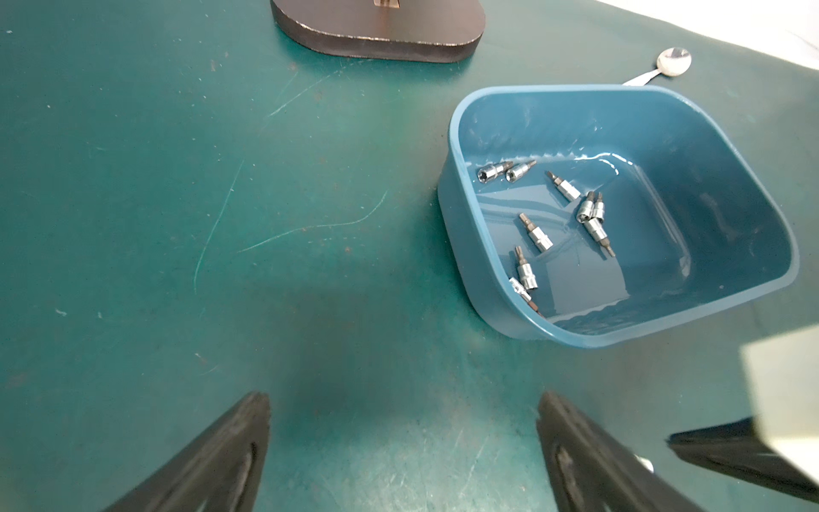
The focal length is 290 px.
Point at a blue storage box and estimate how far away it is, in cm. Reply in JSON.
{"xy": [701, 235], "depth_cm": 24.1}
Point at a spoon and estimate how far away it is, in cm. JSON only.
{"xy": [675, 59], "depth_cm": 36.7}
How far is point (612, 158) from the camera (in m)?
0.280
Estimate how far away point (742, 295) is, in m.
0.168
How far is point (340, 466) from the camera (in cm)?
15.4
